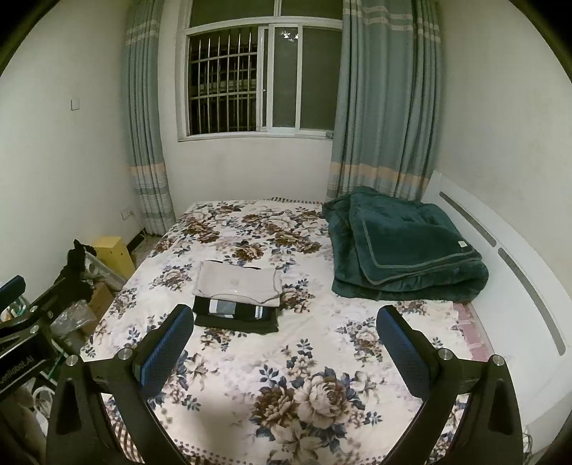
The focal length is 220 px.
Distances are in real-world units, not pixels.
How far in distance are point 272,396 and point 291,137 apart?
168.2 cm

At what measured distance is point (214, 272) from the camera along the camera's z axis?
780mm

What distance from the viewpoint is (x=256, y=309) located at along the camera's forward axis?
2.389 feet

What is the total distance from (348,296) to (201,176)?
165.0 cm

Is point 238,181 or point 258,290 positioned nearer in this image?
point 258,290

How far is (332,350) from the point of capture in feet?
2.315

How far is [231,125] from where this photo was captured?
1766 millimetres

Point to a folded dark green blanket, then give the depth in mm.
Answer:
(404,250), 804 mm

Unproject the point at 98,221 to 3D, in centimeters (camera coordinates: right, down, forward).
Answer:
(-163.2, -18.8, 142.2)

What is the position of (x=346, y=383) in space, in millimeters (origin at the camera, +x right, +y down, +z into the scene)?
(206, 463, 596)

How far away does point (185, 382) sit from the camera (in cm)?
56.1

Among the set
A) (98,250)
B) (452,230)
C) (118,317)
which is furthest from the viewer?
(98,250)

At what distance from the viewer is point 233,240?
124.1 centimetres

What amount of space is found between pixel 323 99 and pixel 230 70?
34.77 inches

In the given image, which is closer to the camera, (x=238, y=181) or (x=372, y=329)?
(x=372, y=329)

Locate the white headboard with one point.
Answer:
(508, 258)

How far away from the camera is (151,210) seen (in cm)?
193.7

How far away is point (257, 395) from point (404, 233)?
2.747 ft

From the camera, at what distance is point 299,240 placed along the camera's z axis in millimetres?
1242
